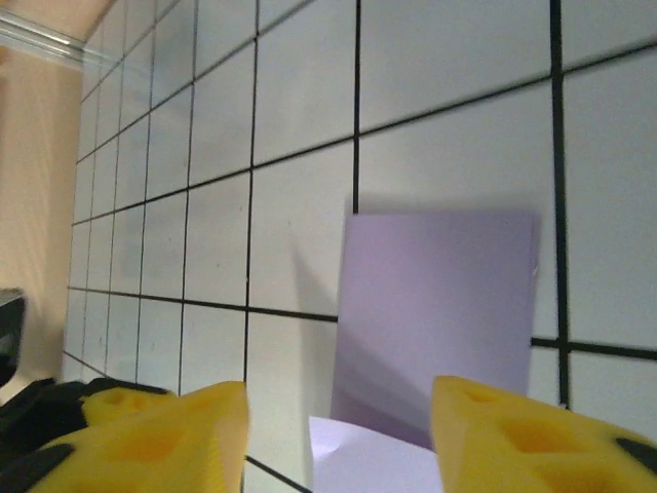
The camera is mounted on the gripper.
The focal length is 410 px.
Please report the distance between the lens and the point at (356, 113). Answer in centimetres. 22.2 cm.
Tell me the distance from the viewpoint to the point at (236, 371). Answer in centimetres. 29.0 cm.
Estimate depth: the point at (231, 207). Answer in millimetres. 308 mm.
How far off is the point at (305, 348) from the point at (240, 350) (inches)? 2.7 in.
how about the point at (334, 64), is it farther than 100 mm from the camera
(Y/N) Y.
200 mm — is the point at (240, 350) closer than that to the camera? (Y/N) N.
